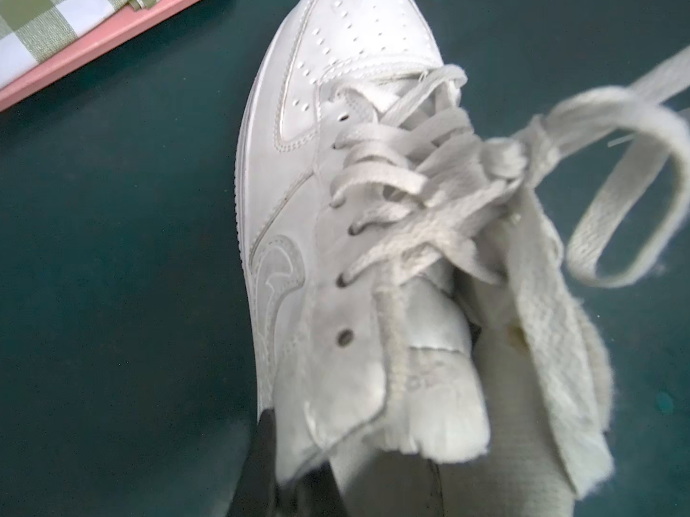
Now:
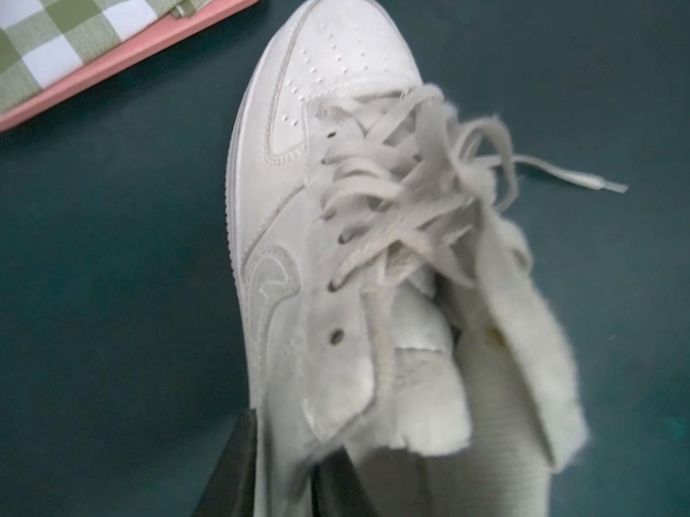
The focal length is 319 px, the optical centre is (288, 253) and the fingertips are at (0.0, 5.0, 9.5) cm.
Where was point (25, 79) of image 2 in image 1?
out of view
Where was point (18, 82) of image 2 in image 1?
out of view
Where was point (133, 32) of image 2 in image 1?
[90, 27]
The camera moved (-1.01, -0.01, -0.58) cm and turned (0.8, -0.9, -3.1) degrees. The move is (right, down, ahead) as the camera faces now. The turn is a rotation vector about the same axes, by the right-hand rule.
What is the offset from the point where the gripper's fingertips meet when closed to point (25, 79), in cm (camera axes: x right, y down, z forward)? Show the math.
Same point in image 1: out of view, so can't triangulate
Depth ~ 16.3 cm
Right of the camera ~ -13.5 cm
Down from the camera ~ -8.4 cm
Offset = (right, down, depth) - fingertips = (-13.5, -8.4, 16.3) - (0.0, 5.0, 9.5) = (-13.5, -13.4, 6.8) cm
If I closed now, would that point be between the fingertips? no
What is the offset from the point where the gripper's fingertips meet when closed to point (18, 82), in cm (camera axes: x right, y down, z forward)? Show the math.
Same point in image 1: out of view, so can't triangulate
Depth ~ 16.2 cm
Right of the camera ~ -13.8 cm
Down from the camera ~ -8.2 cm
Offset = (right, down, depth) - fingertips = (-13.8, -8.2, 16.2) - (0.0, 5.0, 9.5) = (-13.8, -13.2, 6.7) cm
If I closed now, would that point be between the fingertips? no
